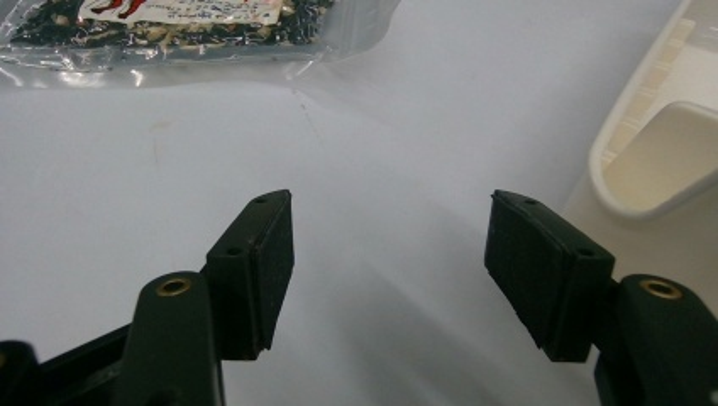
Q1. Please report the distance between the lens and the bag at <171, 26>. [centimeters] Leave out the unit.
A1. 20.7

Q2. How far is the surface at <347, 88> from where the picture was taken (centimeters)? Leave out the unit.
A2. 19.8

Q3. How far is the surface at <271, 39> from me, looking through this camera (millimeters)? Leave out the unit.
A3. 202

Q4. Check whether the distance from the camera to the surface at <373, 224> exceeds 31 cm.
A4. no

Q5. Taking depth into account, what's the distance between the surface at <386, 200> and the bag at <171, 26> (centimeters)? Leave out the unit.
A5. 16.1

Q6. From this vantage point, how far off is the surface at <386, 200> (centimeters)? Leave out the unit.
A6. 15.8

